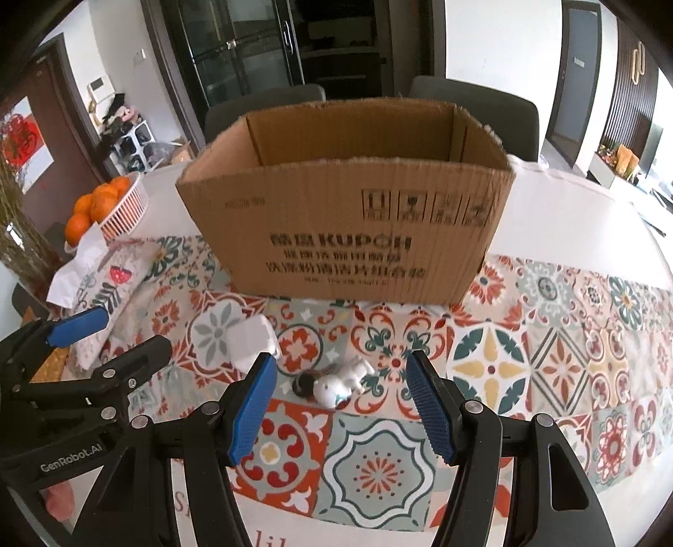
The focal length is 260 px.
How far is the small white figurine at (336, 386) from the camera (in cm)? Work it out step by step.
Physical span ≈ 5.2 cm
Edges: (315, 399), (372, 367)
Span in the image = √((372 - 315)² + (399 - 367)²) = 65 px
Depth = focal length · physical span / span in the image = 260 · 5.2 / 65 = 20.8 cm
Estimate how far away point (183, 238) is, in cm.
35.9
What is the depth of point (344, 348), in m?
0.23
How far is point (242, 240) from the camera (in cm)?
19.5
